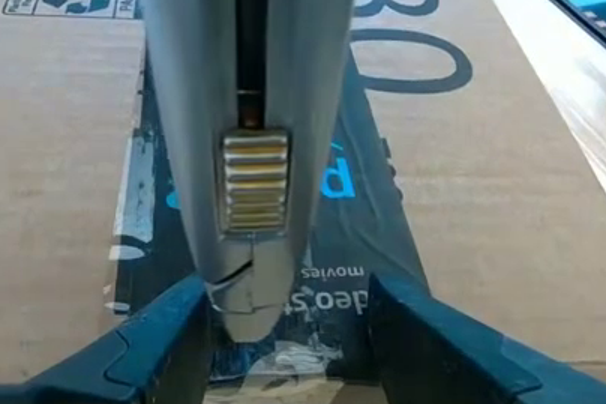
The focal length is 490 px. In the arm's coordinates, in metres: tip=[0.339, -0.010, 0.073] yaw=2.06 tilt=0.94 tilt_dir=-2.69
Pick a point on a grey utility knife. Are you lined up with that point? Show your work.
Grey utility knife: at (251, 122)
Going straight down, the gripper lands at: (284, 302)
Offset right in the image ~ -0.013 m
Offset up in the image ~ 0.000 m
Image right, in the arm's axes = (cos(yaw), sin(yaw)) = (cos(2.06), sin(2.06)) = (-0.470, 0.883)
Image up, in the arm's axes = (-sin(yaw), cos(yaw)) = (-0.883, -0.470)
Move = offset right * image right + offset up * image up = -0.013 * (-0.470, 0.883) + 0.000 * (-0.883, -0.470) = (0.006, -0.011) m
New position = tip + move = (0.339, -0.010) + (0.006, -0.011) = (0.345, -0.021) m
Length of the move = sqrt(0.006**2 + (-0.011)**2) = 0.013 m
Lined up (within 0.02 m)? 0.013 < 0.02, so yes
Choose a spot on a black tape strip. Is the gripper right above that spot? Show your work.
Black tape strip: at (357, 244)
Going straight down, the gripper lands at: (284, 302)
Offset right in the image ~ 0.019 m
Offset up in the image ~ 0.016 m
Image right, in the arm's axes = (cos(yaw), sin(yaw)) = (cos(2.06), sin(2.06)) = (-0.470, 0.883)
Image up, in the arm's axes = (-sin(yaw), cos(yaw)) = (-0.883, -0.470)
Move = offset right * image right + offset up * image up = 0.019 * (-0.470, 0.883) + 0.016 * (-0.883, -0.470) = (-0.023, 0.009) m
New position = tip + move = (0.339, -0.010) + (-0.023, 0.009) = (0.316, -0.001) m
Length of the move = sqrt((-0.023)**2 + 0.009**2) = 0.025 m
Lined up (within 0.02 m)? 0.025 >= 0.02, so no
